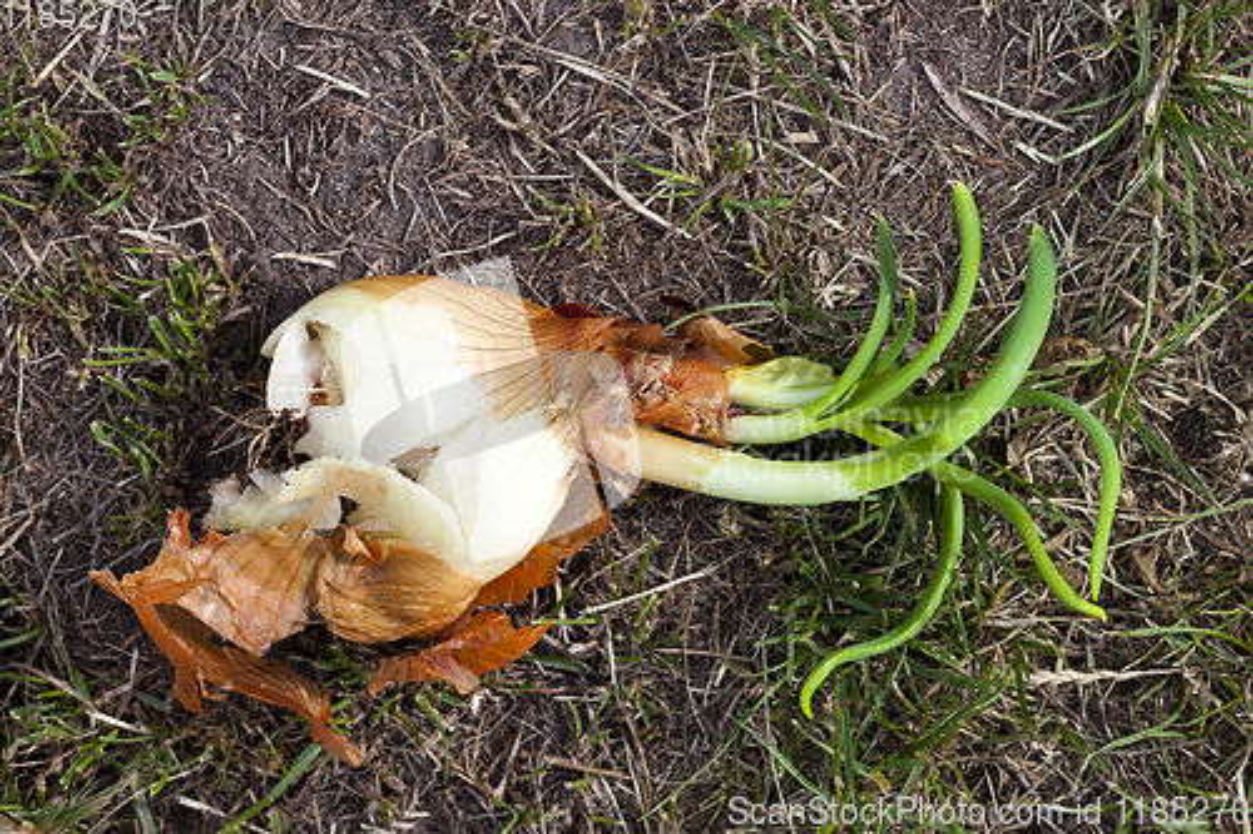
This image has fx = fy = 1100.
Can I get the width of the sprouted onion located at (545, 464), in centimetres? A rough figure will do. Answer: Approximately 7 cm.
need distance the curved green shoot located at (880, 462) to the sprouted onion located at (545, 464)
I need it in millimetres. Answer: Roughly 75 mm in a straight line.
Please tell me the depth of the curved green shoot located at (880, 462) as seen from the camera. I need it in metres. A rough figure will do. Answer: The curved green shoot located at (880, 462) sits about 0.25 m away.
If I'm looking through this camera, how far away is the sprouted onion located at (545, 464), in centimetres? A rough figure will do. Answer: Approximately 23 cm.
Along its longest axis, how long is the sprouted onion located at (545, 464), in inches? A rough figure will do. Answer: It's 8 in long.
